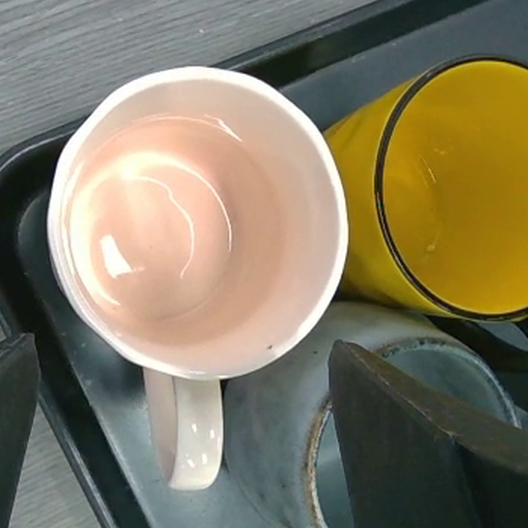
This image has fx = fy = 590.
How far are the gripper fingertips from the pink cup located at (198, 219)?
102 millimetres

